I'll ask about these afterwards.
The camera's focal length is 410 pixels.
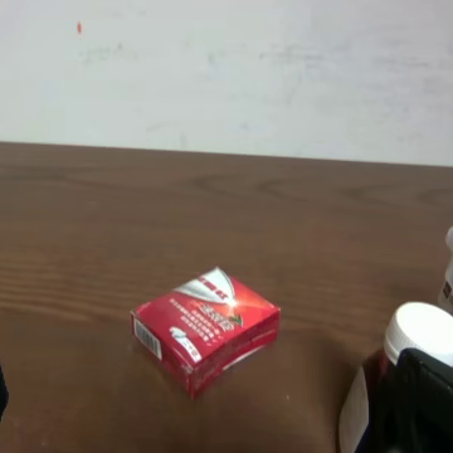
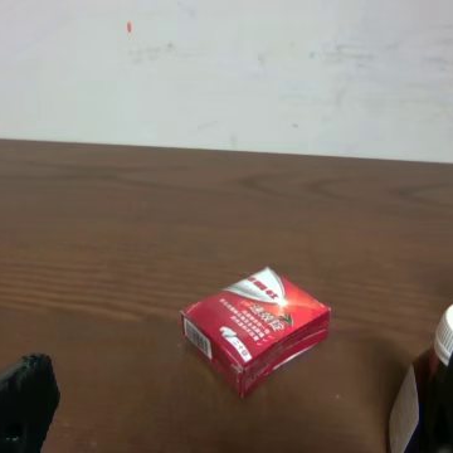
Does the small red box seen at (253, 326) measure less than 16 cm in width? Yes
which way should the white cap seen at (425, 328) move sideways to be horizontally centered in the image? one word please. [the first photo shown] left
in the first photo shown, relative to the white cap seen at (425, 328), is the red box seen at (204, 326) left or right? left
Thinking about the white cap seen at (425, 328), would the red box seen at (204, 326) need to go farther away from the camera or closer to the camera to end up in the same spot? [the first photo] closer
